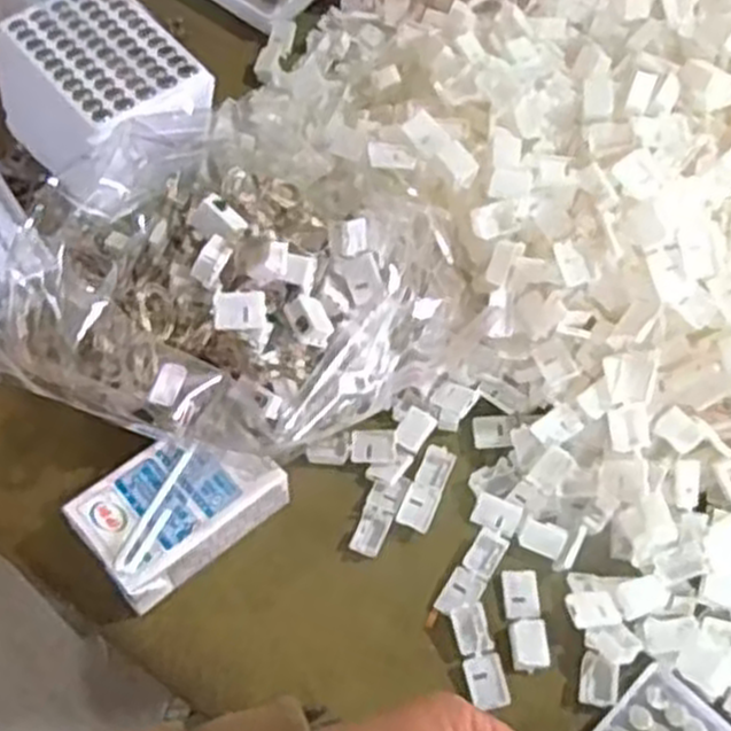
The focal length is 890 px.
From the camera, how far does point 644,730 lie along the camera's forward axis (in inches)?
17.98

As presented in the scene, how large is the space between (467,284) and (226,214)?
15.7cm

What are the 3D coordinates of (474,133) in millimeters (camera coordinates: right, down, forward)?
(67, -143, 561)

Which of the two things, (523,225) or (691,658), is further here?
(523,225)

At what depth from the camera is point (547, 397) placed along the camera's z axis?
0.537 m

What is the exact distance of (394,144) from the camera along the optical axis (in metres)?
0.538

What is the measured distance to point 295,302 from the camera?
48.5 centimetres

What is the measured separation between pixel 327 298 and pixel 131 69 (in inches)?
8.33

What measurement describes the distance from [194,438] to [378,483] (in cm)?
11.1

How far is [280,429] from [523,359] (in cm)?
15.3

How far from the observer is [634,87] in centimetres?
53.1

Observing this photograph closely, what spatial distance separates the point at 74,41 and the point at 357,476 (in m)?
0.337

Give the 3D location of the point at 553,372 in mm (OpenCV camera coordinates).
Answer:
(109, 5, 524)

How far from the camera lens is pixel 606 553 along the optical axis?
51.6cm

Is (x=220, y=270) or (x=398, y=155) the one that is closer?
(x=220, y=270)

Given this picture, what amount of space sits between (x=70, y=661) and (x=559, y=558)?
0.855 meters

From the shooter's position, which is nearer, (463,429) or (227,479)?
(227,479)

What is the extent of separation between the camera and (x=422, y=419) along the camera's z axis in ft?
1.778

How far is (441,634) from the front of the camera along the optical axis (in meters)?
0.489

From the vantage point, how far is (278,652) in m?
0.484

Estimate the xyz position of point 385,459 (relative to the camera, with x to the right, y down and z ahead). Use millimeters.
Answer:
(11, 57, 533)
